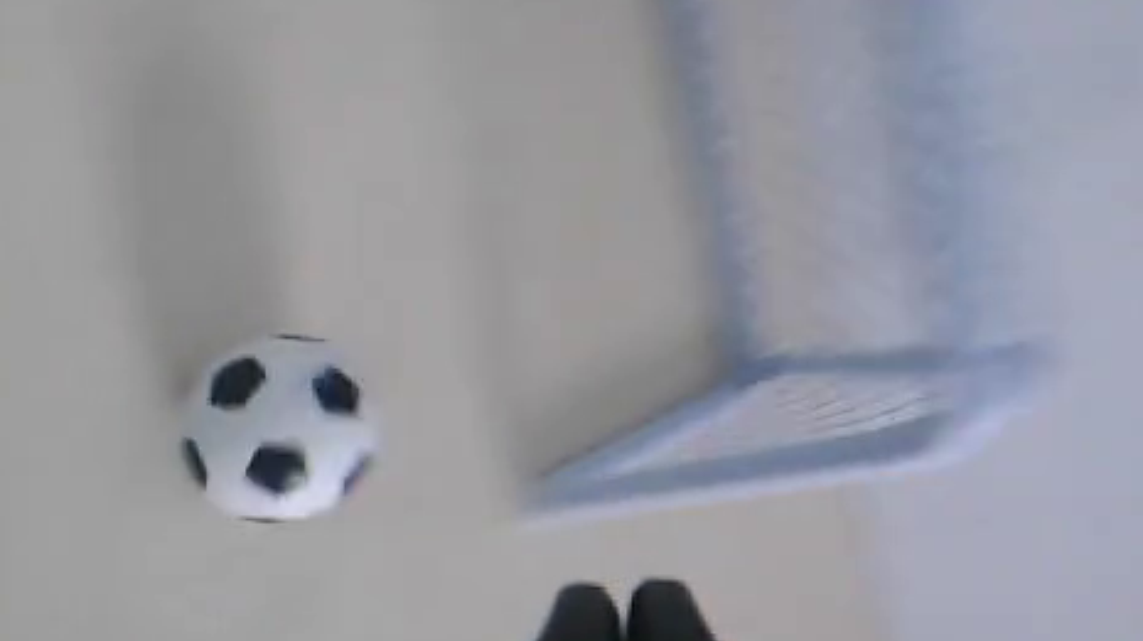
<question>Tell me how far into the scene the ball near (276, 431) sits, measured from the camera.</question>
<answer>~0.243 metres.</answer>
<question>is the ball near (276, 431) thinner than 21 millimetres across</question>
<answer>No.</answer>
